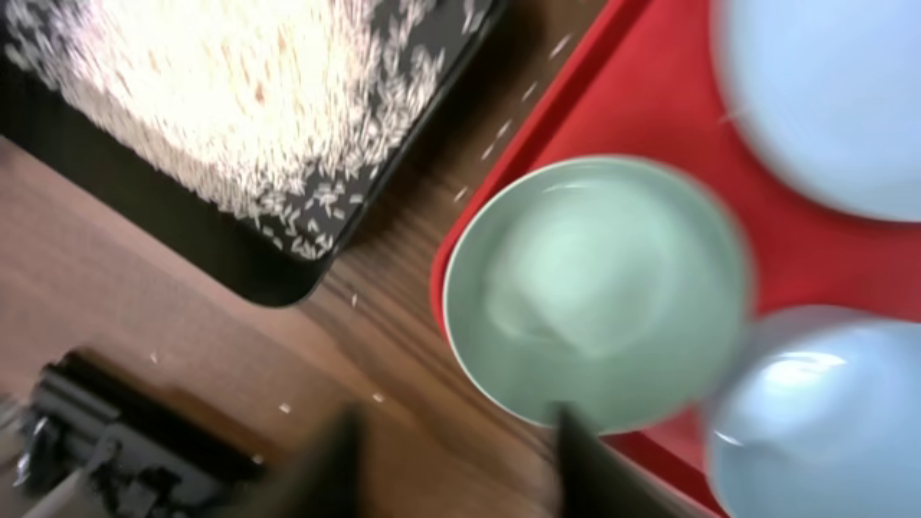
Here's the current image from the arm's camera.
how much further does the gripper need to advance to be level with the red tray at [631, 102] 14.5 cm
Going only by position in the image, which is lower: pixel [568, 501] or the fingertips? pixel [568, 501]
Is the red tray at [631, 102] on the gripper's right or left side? right
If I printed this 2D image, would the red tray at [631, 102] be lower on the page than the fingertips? no
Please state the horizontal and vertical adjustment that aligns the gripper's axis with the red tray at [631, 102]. right by 7.6 cm, up by 4.4 cm
